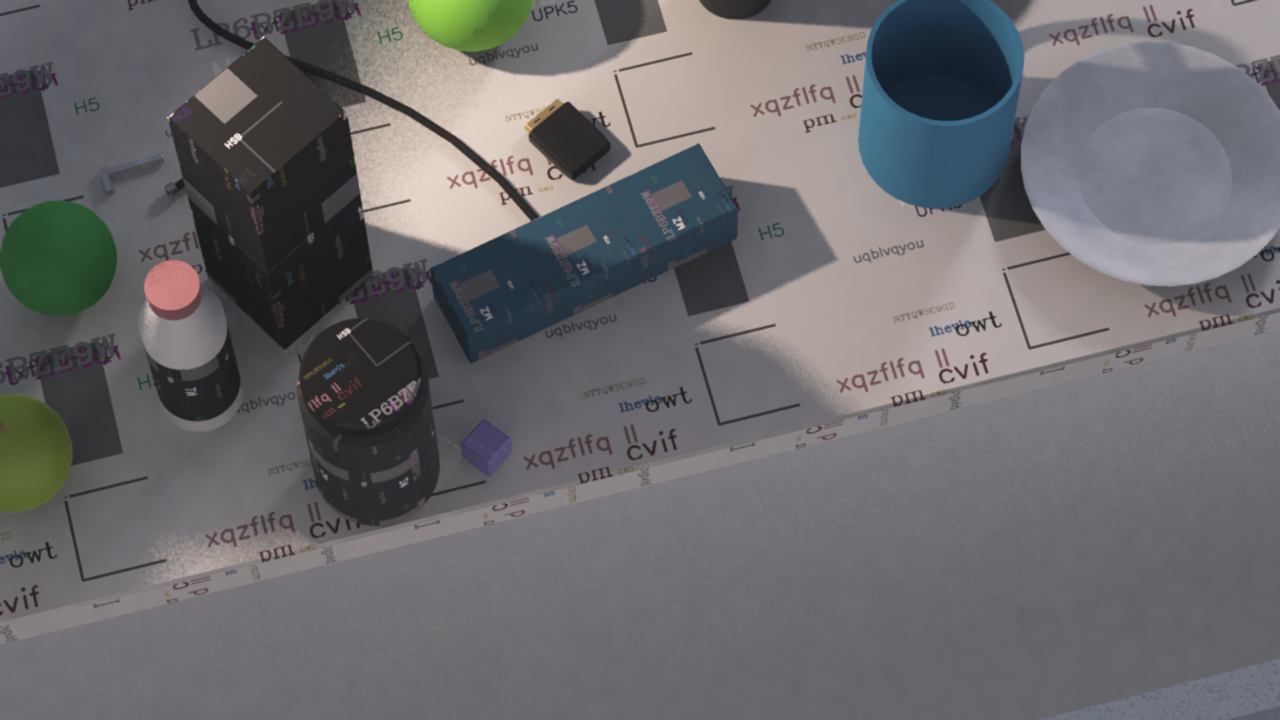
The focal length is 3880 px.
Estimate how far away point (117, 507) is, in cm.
219.5
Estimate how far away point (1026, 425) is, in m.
2.876
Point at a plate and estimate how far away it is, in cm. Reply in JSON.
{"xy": [1155, 163], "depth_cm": 227.6}
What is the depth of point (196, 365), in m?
2.134
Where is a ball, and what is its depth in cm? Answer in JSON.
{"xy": [58, 258], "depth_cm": 219.0}
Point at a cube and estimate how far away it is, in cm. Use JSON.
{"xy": [486, 447], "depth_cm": 218.6}
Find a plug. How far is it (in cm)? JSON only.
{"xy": [567, 138], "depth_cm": 227.8}
